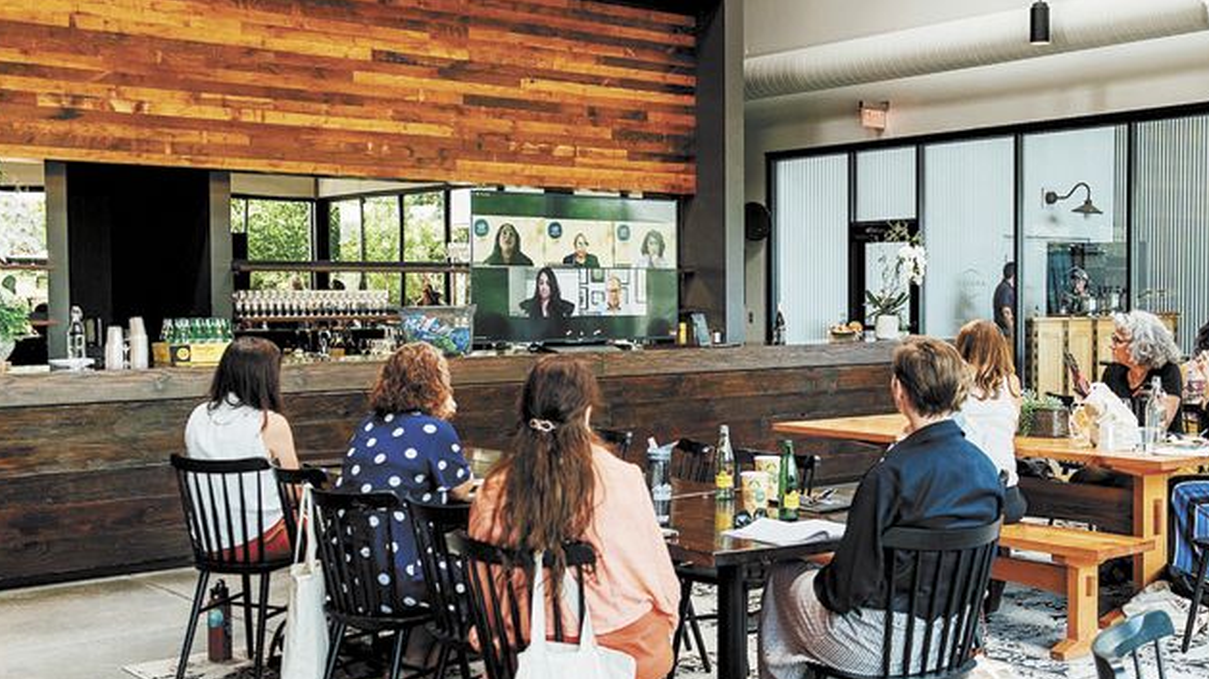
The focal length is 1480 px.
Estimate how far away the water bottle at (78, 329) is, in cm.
783.4
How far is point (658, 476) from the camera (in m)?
4.984
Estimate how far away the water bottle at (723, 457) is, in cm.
510.9
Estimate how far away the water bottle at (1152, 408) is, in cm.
648.8
